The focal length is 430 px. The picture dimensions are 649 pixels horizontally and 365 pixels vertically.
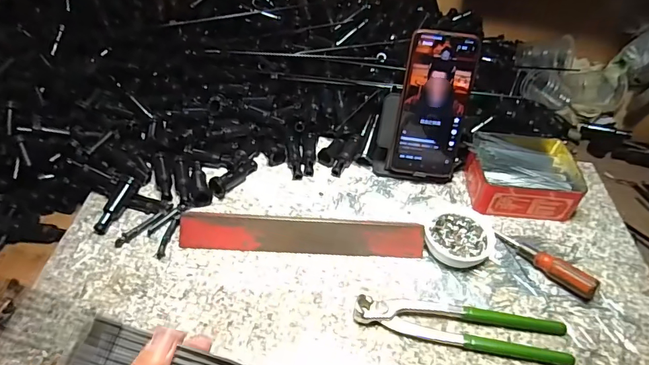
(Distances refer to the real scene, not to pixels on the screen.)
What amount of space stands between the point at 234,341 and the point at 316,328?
0.076 meters

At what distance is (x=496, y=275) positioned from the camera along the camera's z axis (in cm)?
46.2

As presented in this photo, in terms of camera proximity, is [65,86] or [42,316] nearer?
[42,316]

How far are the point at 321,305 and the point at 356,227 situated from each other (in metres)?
0.094

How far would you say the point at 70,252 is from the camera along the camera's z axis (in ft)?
1.484

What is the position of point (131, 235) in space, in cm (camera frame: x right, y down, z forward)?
(-20.9, 5.7, 46.8)

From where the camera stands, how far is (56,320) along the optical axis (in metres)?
0.400

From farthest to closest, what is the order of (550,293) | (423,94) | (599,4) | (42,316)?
(599,4)
(423,94)
(550,293)
(42,316)

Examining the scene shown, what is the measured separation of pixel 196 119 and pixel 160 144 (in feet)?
0.208

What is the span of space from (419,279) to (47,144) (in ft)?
1.498

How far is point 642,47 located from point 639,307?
407 millimetres

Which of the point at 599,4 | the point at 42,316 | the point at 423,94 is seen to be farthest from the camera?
the point at 599,4

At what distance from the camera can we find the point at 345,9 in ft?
2.243

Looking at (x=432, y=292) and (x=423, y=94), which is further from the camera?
(x=423, y=94)

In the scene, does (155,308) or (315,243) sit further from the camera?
(315,243)

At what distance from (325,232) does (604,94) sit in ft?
1.846

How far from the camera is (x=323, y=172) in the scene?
0.560 meters

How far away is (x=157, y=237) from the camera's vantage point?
47.2cm

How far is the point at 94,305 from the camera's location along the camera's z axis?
413 mm

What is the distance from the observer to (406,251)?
1.548ft

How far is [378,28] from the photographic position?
64.2 centimetres

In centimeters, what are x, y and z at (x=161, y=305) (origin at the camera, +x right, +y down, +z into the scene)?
(-15.7, 11.8, 41.6)

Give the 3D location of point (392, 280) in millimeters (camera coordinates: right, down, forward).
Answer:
(71, 102, 451)
